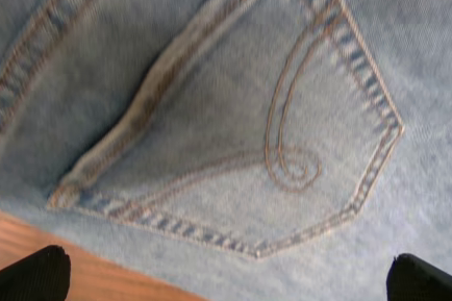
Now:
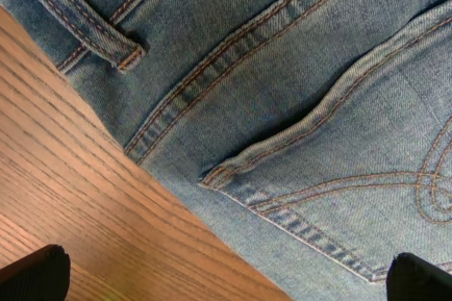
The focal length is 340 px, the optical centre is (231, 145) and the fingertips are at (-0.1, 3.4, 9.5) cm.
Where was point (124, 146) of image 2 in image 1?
out of view
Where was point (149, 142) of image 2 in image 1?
out of view
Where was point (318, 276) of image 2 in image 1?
[206, 266]
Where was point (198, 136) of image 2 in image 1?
[25, 160]
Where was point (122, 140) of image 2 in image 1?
out of view
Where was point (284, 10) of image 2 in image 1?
[48, 20]
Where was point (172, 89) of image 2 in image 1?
out of view
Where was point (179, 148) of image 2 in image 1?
[10, 175]
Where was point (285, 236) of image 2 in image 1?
[159, 237]
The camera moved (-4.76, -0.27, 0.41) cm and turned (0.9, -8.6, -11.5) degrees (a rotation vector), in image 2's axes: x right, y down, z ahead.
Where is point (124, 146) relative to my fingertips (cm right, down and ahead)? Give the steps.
Same point in image 1: out of view, so can't triangulate
Depth by eye: about 14.5 cm
Right of the camera = (x - centre x) * depth / focal length = (124 - 231) * 14.5 / 340 = -4.6 cm
Down from the camera = (y - centre y) * depth / focal length = (146 - 145) * 14.5 / 340 = 0.0 cm
From the fingertips = (right, down, depth) - fingertips = (-4.6, 0.0, 14.5) - (-0.1, 3.4, 9.5) = (-4.5, -3.4, 5.0) cm
Would the fingertips close on that exact spot? no
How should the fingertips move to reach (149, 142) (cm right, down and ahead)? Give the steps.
Same point in image 1: out of view, so can't triangulate
Depth by eye: about 14.3 cm
Right of the camera = (x - centre x) * depth / focal length = (149 - 231) * 14.3 / 340 = -3.4 cm
Down from the camera = (y - centre y) * depth / focal length = (142 - 145) * 14.3 / 340 = -0.1 cm
From the fingertips = (right, down, depth) - fingertips = (-3.4, -0.1, 14.3) - (-0.1, 3.4, 9.5) = (-3.3, -3.5, 4.8) cm
Would the fingertips close on that exact spot? no
